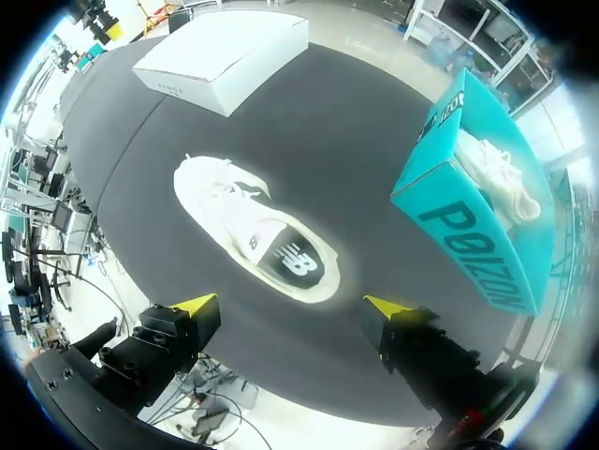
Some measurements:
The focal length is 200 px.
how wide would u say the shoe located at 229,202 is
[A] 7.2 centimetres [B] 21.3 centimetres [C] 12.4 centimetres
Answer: A
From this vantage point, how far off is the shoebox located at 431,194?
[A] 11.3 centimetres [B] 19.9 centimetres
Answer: B
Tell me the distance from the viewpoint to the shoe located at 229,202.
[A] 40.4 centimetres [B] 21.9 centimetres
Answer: B
